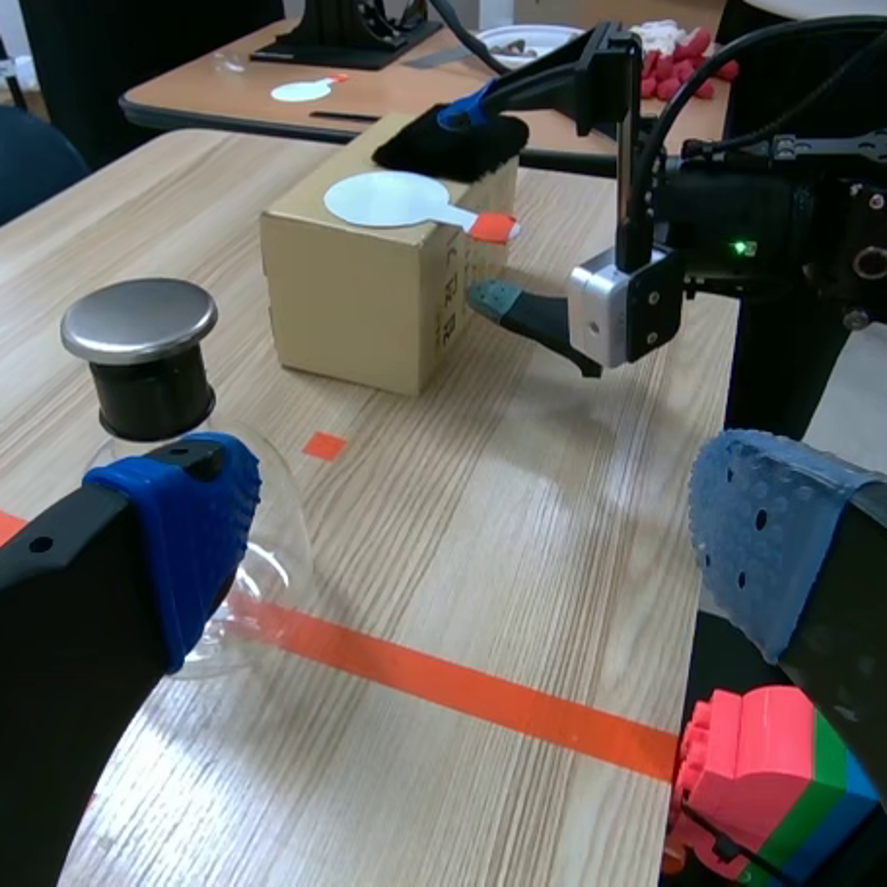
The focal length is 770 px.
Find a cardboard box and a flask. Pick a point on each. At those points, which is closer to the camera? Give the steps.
Cardboard box: at (353, 314), depth ≈ 43.9 cm
Flask: at (146, 374), depth ≈ 24.3 cm
Depths: 24.3 < 43.9
Closer: flask
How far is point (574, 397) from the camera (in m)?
0.459
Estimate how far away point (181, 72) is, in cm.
97.8
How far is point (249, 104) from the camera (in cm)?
87.9
